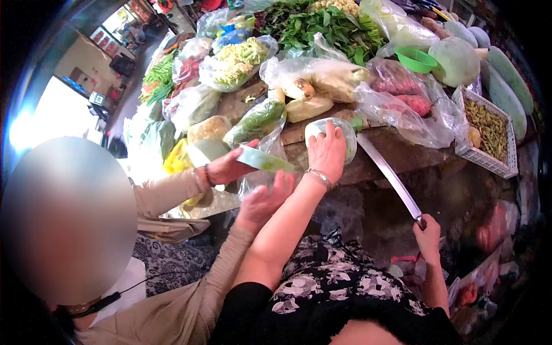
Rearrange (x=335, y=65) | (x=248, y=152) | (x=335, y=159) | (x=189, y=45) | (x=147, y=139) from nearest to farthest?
(x=335, y=159), (x=248, y=152), (x=335, y=65), (x=147, y=139), (x=189, y=45)

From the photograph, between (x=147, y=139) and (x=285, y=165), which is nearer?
(x=285, y=165)

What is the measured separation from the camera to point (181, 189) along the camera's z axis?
39.2 centimetres

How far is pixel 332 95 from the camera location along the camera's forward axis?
1.646 ft

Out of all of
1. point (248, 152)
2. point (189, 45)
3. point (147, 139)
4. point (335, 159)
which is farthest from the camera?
point (189, 45)

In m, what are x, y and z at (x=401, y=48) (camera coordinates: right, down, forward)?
(0.447, -0.469, 0.426)

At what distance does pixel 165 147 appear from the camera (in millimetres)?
707

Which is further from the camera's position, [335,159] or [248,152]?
[248,152]

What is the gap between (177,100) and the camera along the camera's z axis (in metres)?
0.64

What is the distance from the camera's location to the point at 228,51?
70.5 cm

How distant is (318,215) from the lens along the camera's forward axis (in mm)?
1174

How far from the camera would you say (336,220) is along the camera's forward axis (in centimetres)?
111.0

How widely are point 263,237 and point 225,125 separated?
0.47 meters

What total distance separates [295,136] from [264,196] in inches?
11.81

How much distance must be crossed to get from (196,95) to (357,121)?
2.264ft

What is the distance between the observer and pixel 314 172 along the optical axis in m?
0.33

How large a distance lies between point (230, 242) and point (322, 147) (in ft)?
0.96

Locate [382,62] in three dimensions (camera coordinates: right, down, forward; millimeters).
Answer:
(343, -382, 450)

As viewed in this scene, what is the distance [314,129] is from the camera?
1.407 ft

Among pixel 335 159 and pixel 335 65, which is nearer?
pixel 335 159

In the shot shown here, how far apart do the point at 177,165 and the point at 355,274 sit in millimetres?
736

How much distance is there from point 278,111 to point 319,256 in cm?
42.4

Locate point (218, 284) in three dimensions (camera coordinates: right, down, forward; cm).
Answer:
(-14.0, 24.2, 31.1)
